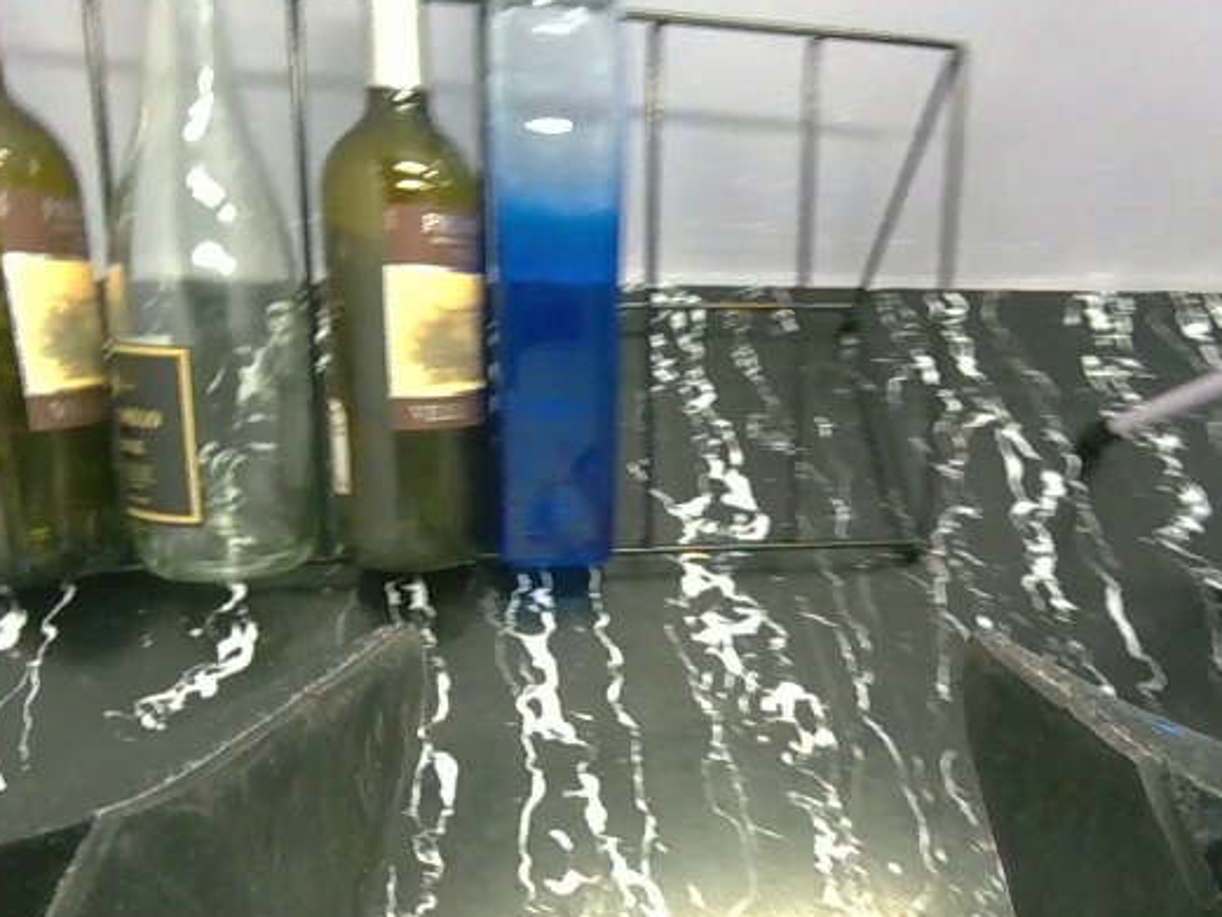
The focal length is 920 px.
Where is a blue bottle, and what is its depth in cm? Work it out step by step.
Position in the image: (557, 19)
Opposite edges: (496, 269), (618, 269)
Span in pixels = 618 - 496 = 122 px
Actual span ~ 5.7 cm
Distance from the camera = focal length * actual span / span in pixels = 920 * 5.7 / 122 = 43.0 cm
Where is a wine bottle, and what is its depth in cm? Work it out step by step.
Position in the image: (399, 184)
Opposite edges: (328, 274), (481, 269)
Span in pixels = sqrt((481 - 328)**2 + (274 - 269)**2) = 153 px
Actual span ~ 6.8 cm
Distance from the camera = focal length * actual span / span in pixels = 920 * 6.8 / 153 = 40.9 cm
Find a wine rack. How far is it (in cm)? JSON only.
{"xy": [941, 125], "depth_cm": 59.8}
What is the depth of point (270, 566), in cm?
44.5
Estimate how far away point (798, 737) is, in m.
0.49
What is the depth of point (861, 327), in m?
0.67
